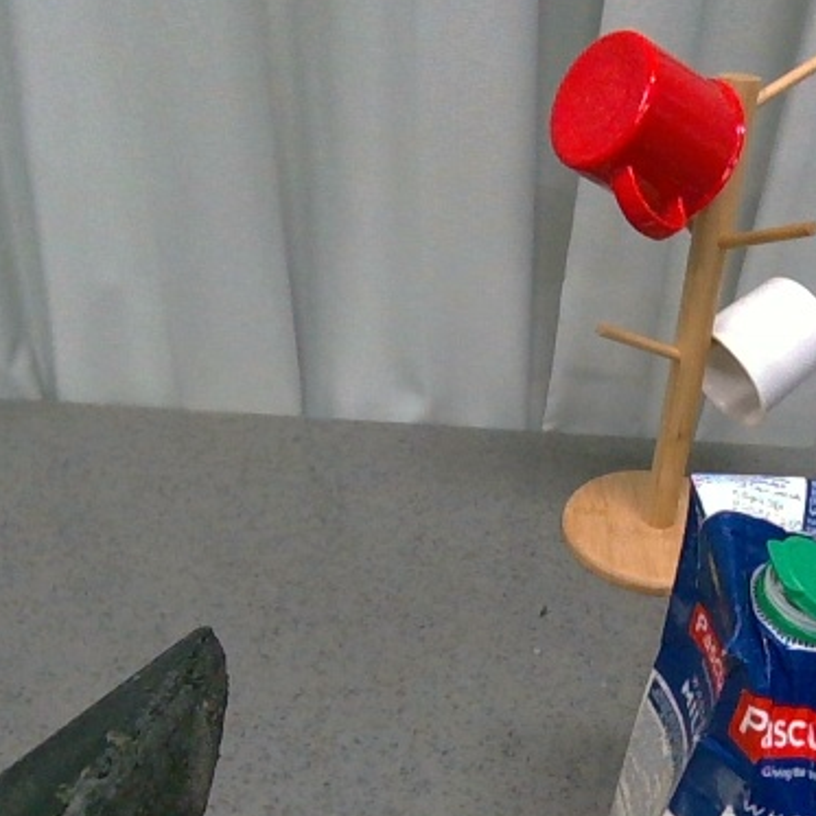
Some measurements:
Is it correct to say that the milk sits nearer to the camera than the red cup?
A: yes
B: no
A
Is it correct to say that the red cup sits farther from the camera than the milk?
A: no
B: yes
B
To drag the milk away from the centre of the photo, which way should it be pulled, right or left?
A: right
B: left
A
From the camera's view, if a tape measure were pulled out from the red cup to reach the gripper, which way would it extend, right or left?
A: right
B: left
B
